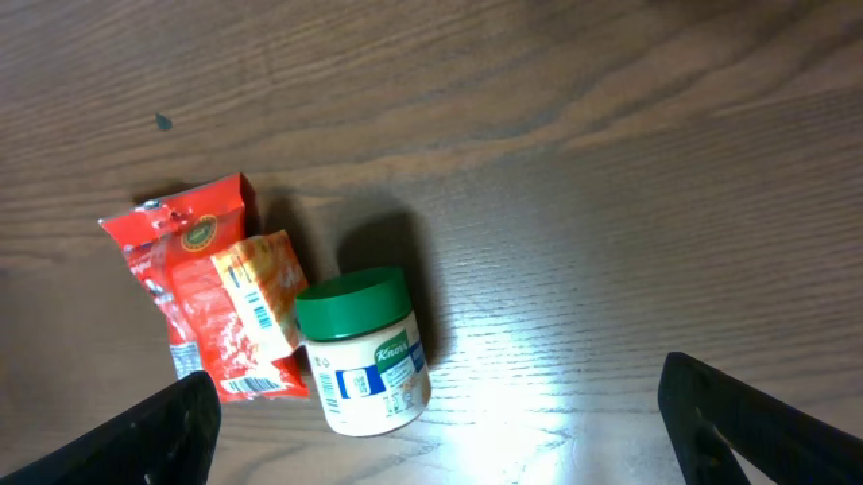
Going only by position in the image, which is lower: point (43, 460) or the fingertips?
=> In the image, point (43, 460) appears lower than the fingertips.
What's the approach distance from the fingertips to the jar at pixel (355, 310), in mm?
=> 123 mm more.
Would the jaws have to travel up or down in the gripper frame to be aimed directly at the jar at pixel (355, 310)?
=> It's down in the gripper's frame.
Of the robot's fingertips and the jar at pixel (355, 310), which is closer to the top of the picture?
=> The jar at pixel (355, 310) is closer to the top edge than the robot's fingertips.
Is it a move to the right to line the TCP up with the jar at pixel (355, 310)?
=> No.
